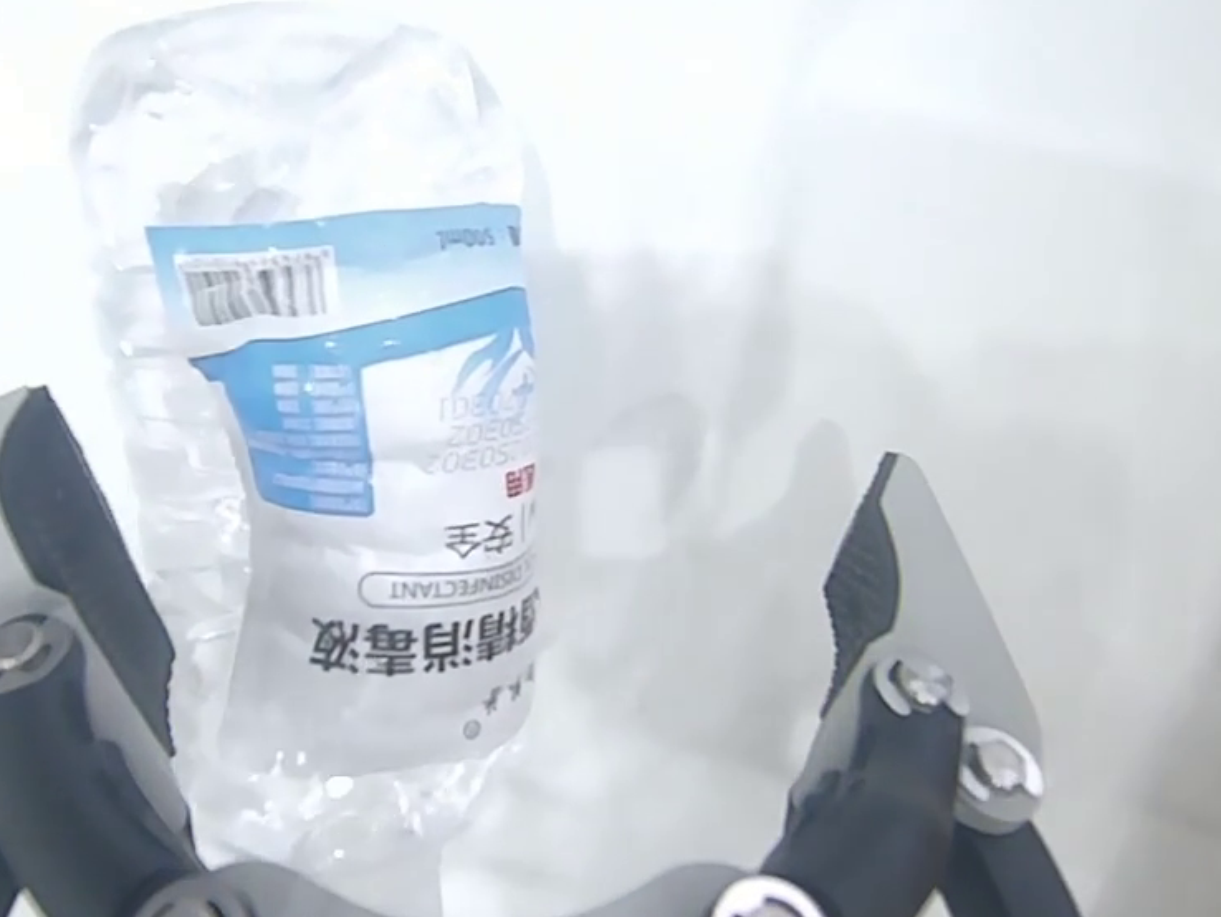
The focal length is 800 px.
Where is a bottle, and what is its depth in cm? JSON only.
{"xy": [298, 184], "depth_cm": 10.8}
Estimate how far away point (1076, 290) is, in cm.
16.0
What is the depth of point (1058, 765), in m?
0.18
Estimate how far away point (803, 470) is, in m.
0.17
